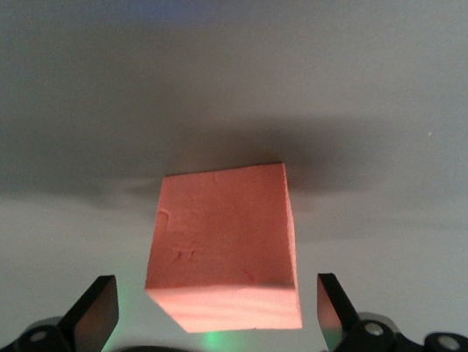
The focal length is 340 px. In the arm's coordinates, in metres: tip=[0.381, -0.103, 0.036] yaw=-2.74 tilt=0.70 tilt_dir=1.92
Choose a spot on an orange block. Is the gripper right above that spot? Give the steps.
Orange block: at (226, 247)
Going straight down, the gripper lands at: (217, 280)
Gap right in the picture: about 0.005 m
Gap up in the picture: about 0.036 m
Picture right, in the arm's axes = (cos(yaw), sin(yaw)) = (cos(-2.74), sin(-2.74)) = (-0.920, -0.391)
Picture up, in the arm's axes = (-sin(yaw), cos(yaw)) = (0.391, -0.920)
Move = gap right * picture right + gap up * picture up = 0.005 * (-0.920, -0.391) + 0.036 * (0.391, -0.920) = (0.009, -0.035) m
Goal = tip + move = (0.381, -0.103) + (0.009, -0.035) = (0.390, -0.138) m
Length of the move = sqrt(0.009^2 + (-0.035)^2) = 0.036 m
Lined up (within 0.02 m)? 0.036 >= 0.02, so no
